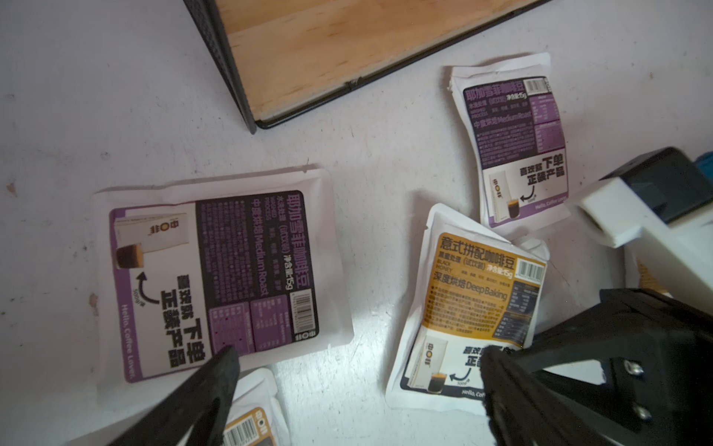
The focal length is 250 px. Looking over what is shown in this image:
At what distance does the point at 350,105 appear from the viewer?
164 millimetres

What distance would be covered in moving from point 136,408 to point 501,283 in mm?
214

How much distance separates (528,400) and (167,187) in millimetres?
176

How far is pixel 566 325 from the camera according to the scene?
6.60 inches

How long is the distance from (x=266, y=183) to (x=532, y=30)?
0.246 metres

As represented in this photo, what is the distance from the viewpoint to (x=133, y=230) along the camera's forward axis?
125 mm

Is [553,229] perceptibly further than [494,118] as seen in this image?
Yes

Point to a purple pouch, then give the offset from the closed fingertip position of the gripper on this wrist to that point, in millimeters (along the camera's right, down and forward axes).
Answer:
(215, 278), offset (-75, -22, 36)

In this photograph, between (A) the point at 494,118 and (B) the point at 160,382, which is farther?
(A) the point at 494,118

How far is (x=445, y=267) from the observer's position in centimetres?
15.4

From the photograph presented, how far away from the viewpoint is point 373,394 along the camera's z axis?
0.516 feet

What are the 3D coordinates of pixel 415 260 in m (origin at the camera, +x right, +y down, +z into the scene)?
(0.040, 0.026, 0.170)

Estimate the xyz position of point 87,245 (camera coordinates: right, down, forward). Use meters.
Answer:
(-0.137, 0.012, 0.126)

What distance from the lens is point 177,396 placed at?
2.71 inches

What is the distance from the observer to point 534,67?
0.638 feet

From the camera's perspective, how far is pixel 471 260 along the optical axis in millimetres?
156

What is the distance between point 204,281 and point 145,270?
1.10 inches

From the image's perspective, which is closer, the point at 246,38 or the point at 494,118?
the point at 246,38
